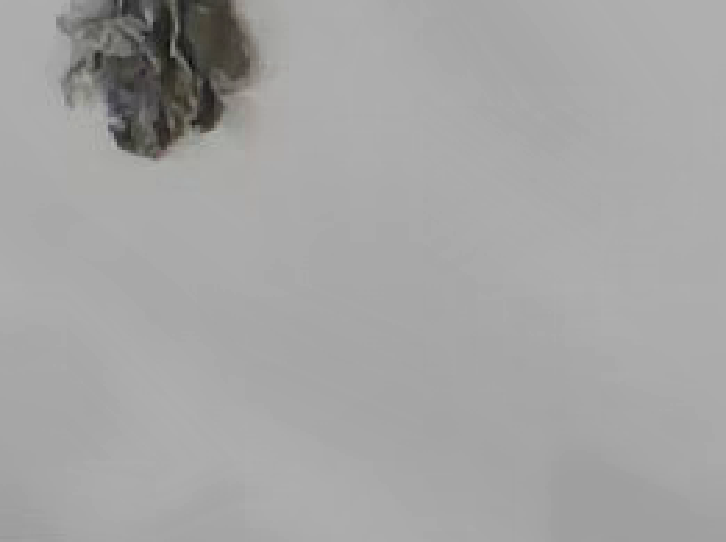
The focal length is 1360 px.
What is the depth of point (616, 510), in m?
0.282
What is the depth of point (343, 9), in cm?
26.1
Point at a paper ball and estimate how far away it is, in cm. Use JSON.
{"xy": [154, 43], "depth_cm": 24.5}
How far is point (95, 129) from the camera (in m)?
0.275
